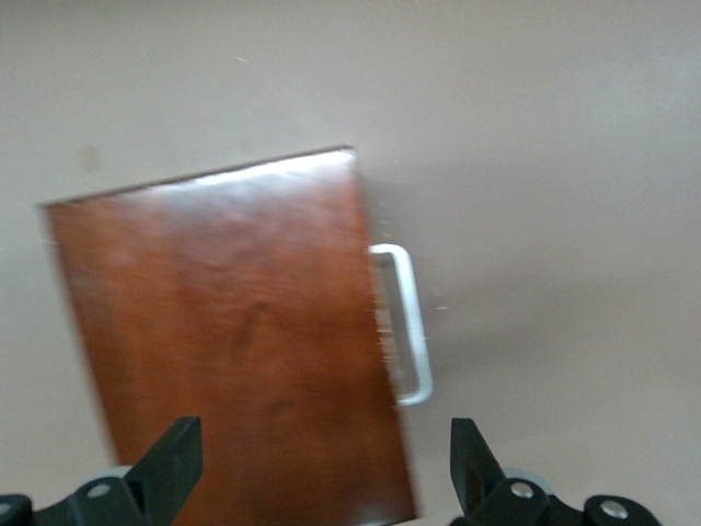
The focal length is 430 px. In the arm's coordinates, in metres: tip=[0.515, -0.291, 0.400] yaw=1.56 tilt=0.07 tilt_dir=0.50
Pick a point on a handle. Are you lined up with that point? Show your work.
Handle: at (400, 256)
Where the gripper would land: (333, 305)
Offset right in the image: about 0.087 m
Offset up in the image: about 0.014 m
Image right, in the arm's axes = (cos(yaw), sin(yaw)) = (cos(1.56), sin(1.56)) = (0.011, 1.000)
Image up, in the arm's axes = (-sin(yaw), cos(yaw)) = (-1.000, 0.011)
Move = offset right * image right + offset up * image up = 0.087 * (0.011, 1.000) + 0.014 * (-1.000, 0.011) = (-0.013, 0.087) m
Goal = tip + move = (0.515, -0.291) + (-0.013, 0.087) = (0.502, -0.204) m
Distance to move = sqrt((-0.013)^2 + 0.087^2) = 0.088 m
Lined up (within 0.02 m)? 0.088 >= 0.02, so no
